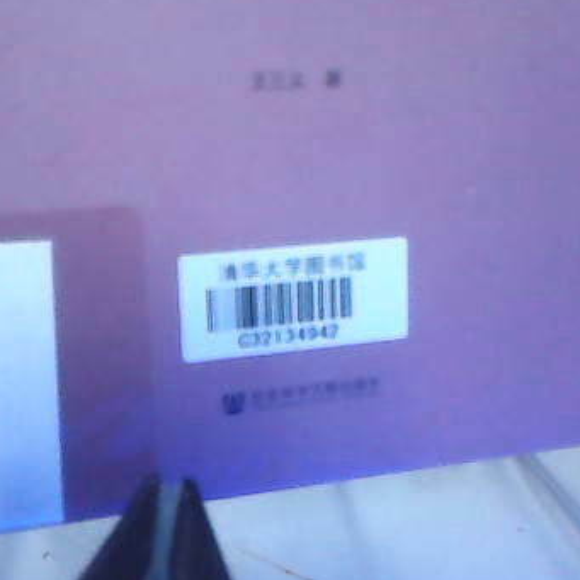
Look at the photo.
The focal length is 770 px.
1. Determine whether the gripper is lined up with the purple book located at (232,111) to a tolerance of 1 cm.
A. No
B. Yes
A
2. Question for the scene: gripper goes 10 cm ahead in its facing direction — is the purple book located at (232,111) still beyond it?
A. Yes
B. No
B
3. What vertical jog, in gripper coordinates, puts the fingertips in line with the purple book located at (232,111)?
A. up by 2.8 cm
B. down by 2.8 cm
A
